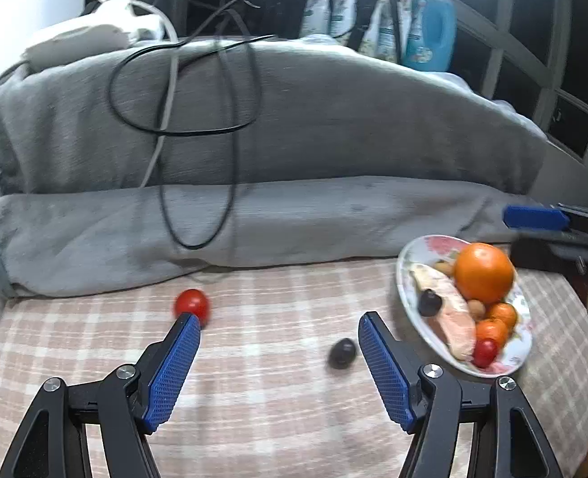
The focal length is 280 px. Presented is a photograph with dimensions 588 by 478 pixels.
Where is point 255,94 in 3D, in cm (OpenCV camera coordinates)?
(-3.2, -12.5, 21.3)

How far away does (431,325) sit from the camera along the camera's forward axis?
0.220m

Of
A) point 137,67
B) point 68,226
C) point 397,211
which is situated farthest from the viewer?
point 397,211

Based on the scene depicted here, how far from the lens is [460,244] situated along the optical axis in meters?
0.296

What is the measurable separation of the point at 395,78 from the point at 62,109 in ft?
1.043

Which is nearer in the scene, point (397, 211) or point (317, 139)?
point (317, 139)

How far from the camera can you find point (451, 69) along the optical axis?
98.7 cm

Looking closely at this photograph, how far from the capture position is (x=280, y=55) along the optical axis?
0.197 m

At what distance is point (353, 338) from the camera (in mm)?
226

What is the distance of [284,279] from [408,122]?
0.214 metres

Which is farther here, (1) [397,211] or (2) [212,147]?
(1) [397,211]

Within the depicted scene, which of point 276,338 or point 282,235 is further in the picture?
point 282,235

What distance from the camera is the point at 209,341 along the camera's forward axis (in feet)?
0.670

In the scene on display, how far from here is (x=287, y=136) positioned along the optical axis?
0.815ft

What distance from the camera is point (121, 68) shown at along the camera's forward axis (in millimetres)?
164

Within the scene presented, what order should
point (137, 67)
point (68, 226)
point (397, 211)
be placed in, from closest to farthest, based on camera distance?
point (137, 67), point (68, 226), point (397, 211)

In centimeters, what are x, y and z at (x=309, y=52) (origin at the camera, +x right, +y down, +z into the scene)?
(1.5, -16.3, 20.3)

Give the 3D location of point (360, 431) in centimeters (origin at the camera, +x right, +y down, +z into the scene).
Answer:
(5.1, 13.9, 16.3)

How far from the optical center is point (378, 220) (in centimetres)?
28.1

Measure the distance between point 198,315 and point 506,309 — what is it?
293 millimetres

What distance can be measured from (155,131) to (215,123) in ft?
0.175

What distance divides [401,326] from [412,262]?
0.068 m

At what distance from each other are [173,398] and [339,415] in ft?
0.468
